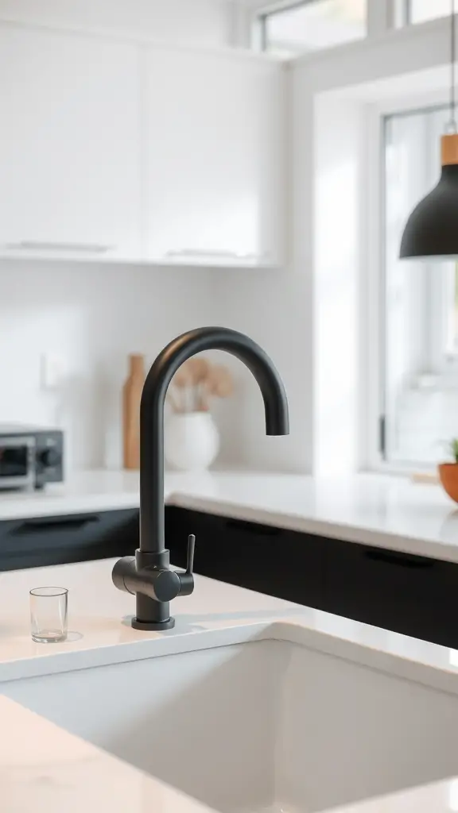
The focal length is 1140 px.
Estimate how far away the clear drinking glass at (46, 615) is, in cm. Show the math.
Edge pixels: (48, 587), (48, 643)
True size ≈ 7.3 cm
Size in pixels = 643 - 587 = 56 px
Distance from the camera = focal length * true size / size in pixels = 1140 * 7.3 / 56 = 148.6 cm
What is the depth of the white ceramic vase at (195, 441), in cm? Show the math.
Edge pixels: (191, 412), (191, 471)
True size ≈ 20.0 cm
Size in pixels = 471 - 412 = 59 px
Distance from the camera = focal length * true size / size in pixels = 1140 * 20.0 / 59 = 386.4 cm
